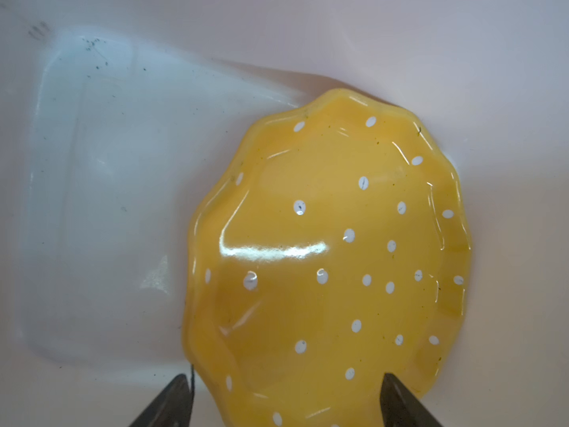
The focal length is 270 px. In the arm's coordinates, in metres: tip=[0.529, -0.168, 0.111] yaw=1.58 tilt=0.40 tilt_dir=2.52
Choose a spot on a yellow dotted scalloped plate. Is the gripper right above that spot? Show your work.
Yellow dotted scalloped plate: at (323, 268)
Spot straight below the gripper: (254, 305)
Gap right in the picture ~ 0.045 m
Gap up in the picture ~ 0.019 m
Picture right, in the arm's axes = (cos(yaw), sin(yaw)) = (cos(1.58), sin(1.58)) = (-0.009, 1.000)
Picture up, in the arm's axes = (-sin(yaw), cos(yaw)) = (-1.000, -0.009)
Move = gap right * picture right + gap up * picture up = 0.045 * (-0.009, 1.000) + 0.019 * (-1.000, -0.009) = (-0.019, 0.045) m
Goal = tip + move = (0.529, -0.168) + (-0.019, 0.045) = (0.510, -0.123) m
Distance to move = sqrt((-0.019)**2 + 0.045**2) = 0.049 m
Lined up (within 0.02 m)? 0.049 >= 0.02, so no
